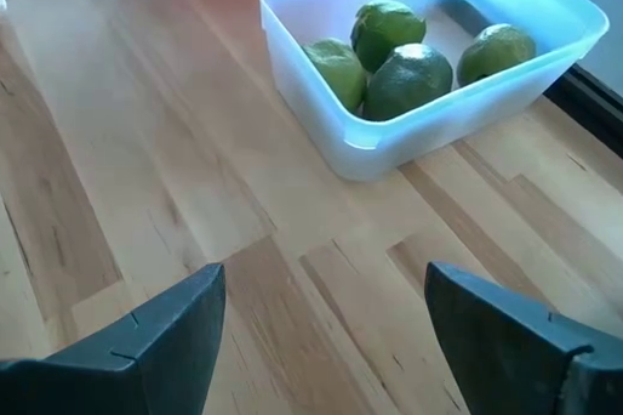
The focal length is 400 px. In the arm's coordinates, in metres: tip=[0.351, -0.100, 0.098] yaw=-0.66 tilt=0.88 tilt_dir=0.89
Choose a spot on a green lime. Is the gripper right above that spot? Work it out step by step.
Green lime: pixel (389, 28)
Spot straight below the gripper: (311, 353)
Offset right in the image ≈ 0.054 m
Offset up in the image ≈ 0.201 m
Image right, in the arm's axes = (cos(yaw), sin(yaw)) = (cos(-0.66), sin(-0.66)) = (0.790, -0.613)
Image up, in the arm's axes = (-sin(yaw), cos(yaw)) = (0.613, 0.790)
Move = offset right × image right + offset up × image up = 0.054 × (0.790, -0.613) + 0.201 × (0.613, 0.790) = (0.166, 0.126) m
New position = tip + move = (0.351, -0.100) + (0.166, 0.126) = (0.517, 0.026) m
Length of the move = √(0.166² + 0.126²) = 0.208 m
Lined up (within 0.02 m)? 0.208 ≥ 0.02, so no
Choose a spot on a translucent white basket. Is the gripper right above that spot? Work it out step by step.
Translucent white basket: pixel (365, 146)
Spot straight below the gripper: (311, 353)
Offset right in the image ≈ 0.027 m
Offset up in the image ≈ 0.093 m
Image right, in the arm's axes = (cos(yaw), sin(yaw)) = (cos(-0.66), sin(-0.66)) = (0.790, -0.613)
Image up, in the arm's axes = (-sin(yaw), cos(yaw)) = (0.613, 0.790)
Move = offset right × image right + offset up × image up = 0.027 × (0.790, -0.613) + 0.093 × (0.613, 0.790) = (0.078, 0.057) m
New position = tip + move = (0.351, -0.100) + (0.078, 0.057) = (0.429, -0.043) m
Length of the move = √(0.078² + 0.057²) = 0.097 m
Lined up (within 0.02 m)? 0.097 ≥ 0.02, so no
